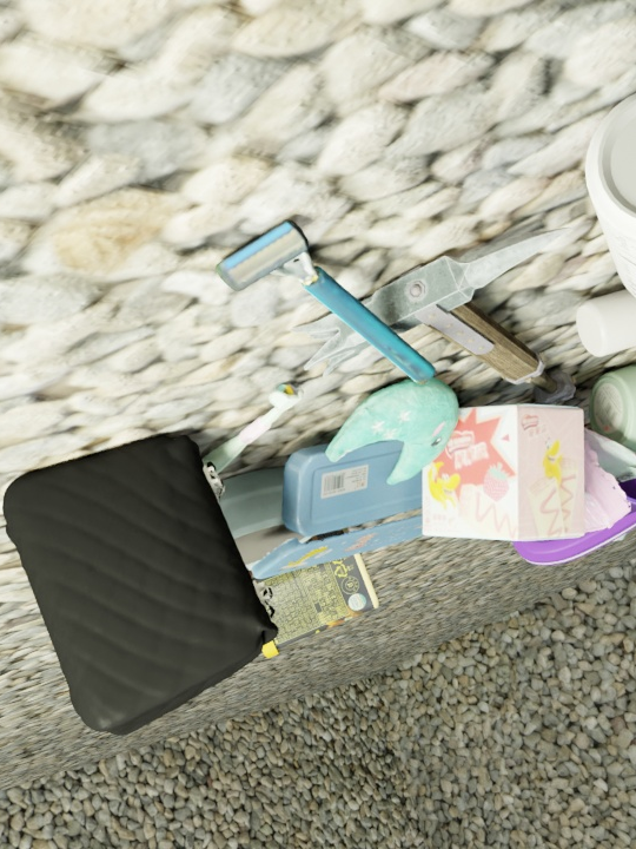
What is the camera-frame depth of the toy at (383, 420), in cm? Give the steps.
Edges: (326, 455), (456, 397)
True span across the view ~ 9.6 cm
Apparent span = sqrt((456 - 326)**2 + (455 - 397)**2) = 142 px
Focal length ~ 1080 px
Distance = focal length * true span / apparent span = 1080 * 9.6 / 142 = 73.0 cm
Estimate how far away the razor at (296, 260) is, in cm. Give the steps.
Edges: (273, 228), (421, 383)
True span across the view ~ 10.1 cm
Apparent span = sqrt((421 - 273)**2 + (383 - 228)**2) = 214 px
Distance = focal length * true span / apparent span = 1080 * 10.1 / 214 = 51.0 cm
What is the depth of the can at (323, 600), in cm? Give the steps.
Edges: (263, 643), (375, 608)
True span across the view ~ 10.0 cm
Apparent span = sqrt((375 - 263)**2 + (643 - 608)**2) = 117 px
Distance = focal length * true span / apparent span = 1080 * 10.0 / 117 = 92.3 cm
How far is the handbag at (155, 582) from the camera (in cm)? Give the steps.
Edges: (78, 458), (184, 704)
True span across the view ~ 16.0 cm
Apparent span = sqrt((184 - 78)**2 + (704 - 458)**2) = 268 px
Distance = focal length * true span / apparent span = 1080 * 16.0 / 268 = 64.5 cm
